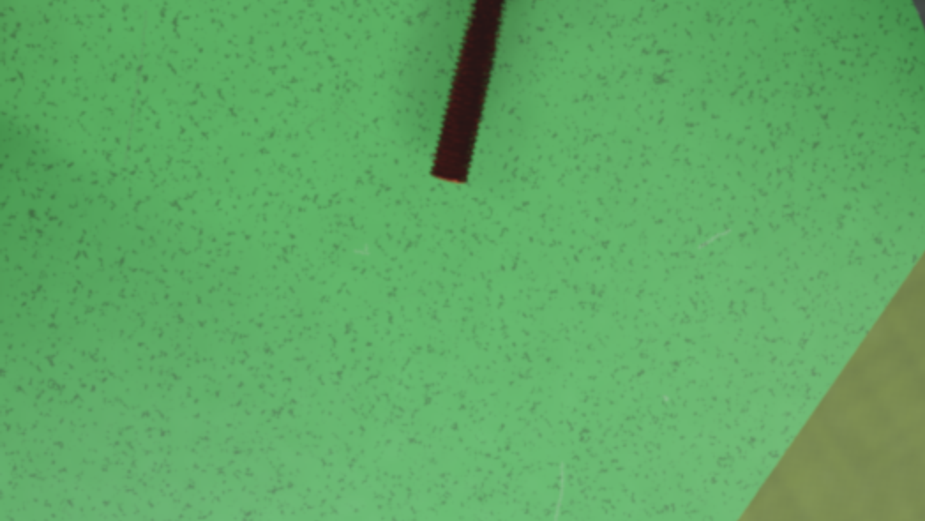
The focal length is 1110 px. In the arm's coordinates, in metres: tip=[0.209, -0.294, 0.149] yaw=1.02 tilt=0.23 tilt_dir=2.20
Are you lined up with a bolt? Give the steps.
Bolt: at (477, 50)
Spot straight below the gripper: (459, 208)
Error right in the picture ≈ 0.004 m
Error up in the picture ≈ 0.033 m
Picture right, in the arm's axes = (cos(yaw), sin(yaw)) = (cos(1.02), sin(1.02)) = (0.523, 0.852)
Picture up, in the arm's axes = (-sin(yaw), cos(yaw)) = (-0.852, 0.523)
Move = error right · picture right + error up · picture up = 0.004 · (0.523, 0.852) + 0.033 · (-0.852, 0.523) = (-0.026, 0.021) m
Target = tip + move = (0.209, -0.294) + (-0.026, 0.021) = (0.183, -0.273) m
Length of the move = √((-0.026)² + 0.021²) = 0.033 m
Lined up (within 0.02 m)? 0.033 ≥ 0.02, so no
